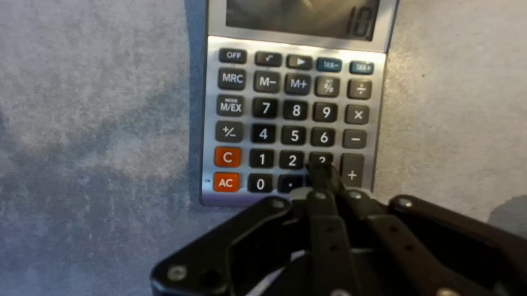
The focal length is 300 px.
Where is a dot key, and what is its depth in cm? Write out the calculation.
Location: (290, 184)
Endpoints: (278, 184), (302, 184)
Size in pixels = 302 - 278 = 24 px
True size ≈ 1.4 cm
Distance = focal length · true size / size in pixels = 300 · 1.4 / 24 = 17.5 cm
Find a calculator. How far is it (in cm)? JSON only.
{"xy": [283, 121], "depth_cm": 16.9}
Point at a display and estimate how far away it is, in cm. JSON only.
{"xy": [302, 19], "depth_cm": 16.1}
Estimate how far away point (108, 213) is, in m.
0.173
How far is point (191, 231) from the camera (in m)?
0.181
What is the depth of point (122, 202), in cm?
17.4
